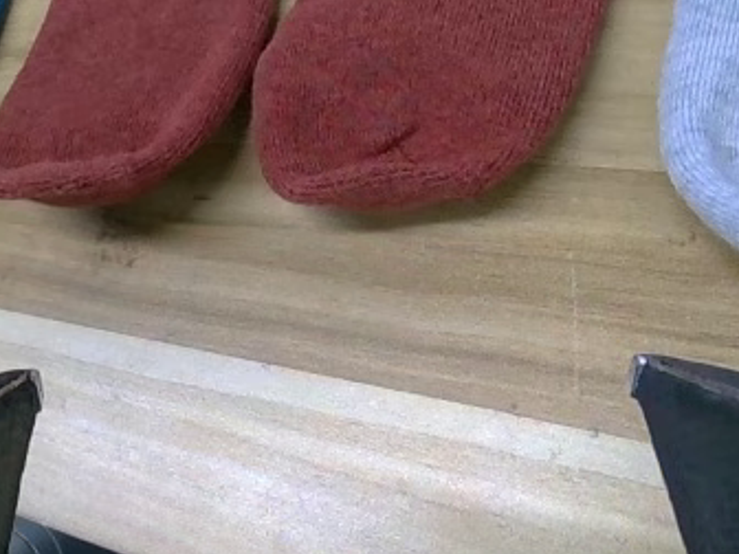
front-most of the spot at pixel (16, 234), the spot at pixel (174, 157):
the spot at pixel (174, 157)
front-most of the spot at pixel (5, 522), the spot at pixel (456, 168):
the spot at pixel (5, 522)
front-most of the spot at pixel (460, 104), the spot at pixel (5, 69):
the spot at pixel (460, 104)
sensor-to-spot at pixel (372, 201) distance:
7.8in
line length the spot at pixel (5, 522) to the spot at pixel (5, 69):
8.9in
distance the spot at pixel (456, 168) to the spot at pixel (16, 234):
5.5in
